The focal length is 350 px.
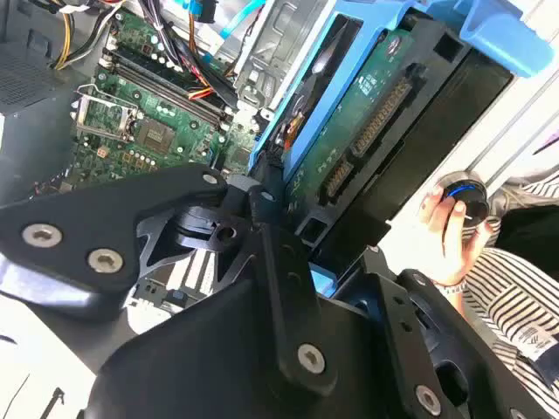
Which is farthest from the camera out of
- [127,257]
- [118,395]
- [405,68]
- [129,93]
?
[129,93]

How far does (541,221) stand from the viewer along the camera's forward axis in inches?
26.58

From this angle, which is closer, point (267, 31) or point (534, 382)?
point (267, 31)

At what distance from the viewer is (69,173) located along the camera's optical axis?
0.473 m

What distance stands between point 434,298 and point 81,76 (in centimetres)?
45.6

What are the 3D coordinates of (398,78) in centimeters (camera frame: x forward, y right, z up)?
(10.5, 3.7, 4.0)

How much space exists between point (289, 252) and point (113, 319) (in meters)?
0.041

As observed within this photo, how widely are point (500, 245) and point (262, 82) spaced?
0.616 metres

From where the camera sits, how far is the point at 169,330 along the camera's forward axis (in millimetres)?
61

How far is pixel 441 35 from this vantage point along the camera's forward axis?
3.83 inches

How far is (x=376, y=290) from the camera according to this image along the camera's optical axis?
93mm

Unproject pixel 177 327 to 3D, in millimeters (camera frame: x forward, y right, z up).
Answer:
(62, -18, -22)

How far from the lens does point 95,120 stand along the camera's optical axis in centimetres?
43.4

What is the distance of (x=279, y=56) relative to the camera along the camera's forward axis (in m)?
0.394

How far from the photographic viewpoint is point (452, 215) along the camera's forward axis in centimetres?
44.2

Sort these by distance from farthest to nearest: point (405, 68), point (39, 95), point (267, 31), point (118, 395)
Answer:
point (267, 31) > point (39, 95) > point (405, 68) > point (118, 395)

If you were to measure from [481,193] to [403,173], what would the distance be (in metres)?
0.412

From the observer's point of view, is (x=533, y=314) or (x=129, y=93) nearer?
(x=129, y=93)

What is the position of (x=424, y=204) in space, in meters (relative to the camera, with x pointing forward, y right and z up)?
(0.490, 0.208, 0.005)

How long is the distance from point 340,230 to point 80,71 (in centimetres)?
42.4

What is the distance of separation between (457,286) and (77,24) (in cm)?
60.7

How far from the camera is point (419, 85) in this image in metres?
0.103

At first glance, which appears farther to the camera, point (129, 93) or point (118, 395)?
point (129, 93)
